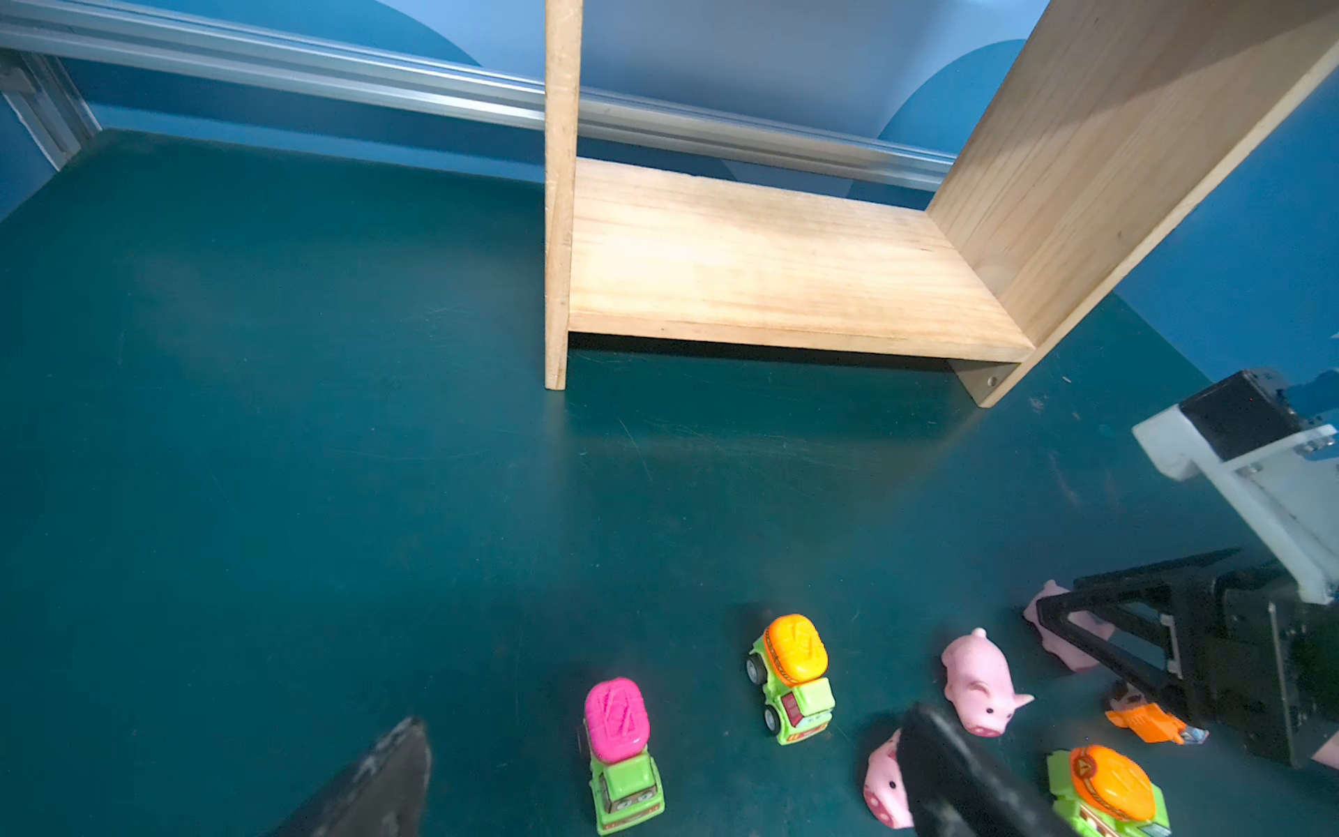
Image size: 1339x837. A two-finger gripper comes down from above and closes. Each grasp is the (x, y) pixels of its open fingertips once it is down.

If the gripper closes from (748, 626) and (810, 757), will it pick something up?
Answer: Yes

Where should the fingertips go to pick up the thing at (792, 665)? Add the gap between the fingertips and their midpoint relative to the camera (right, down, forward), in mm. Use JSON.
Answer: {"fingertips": [[757, 620], [816, 753]], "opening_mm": 63, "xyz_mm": [66, 107, 244]}

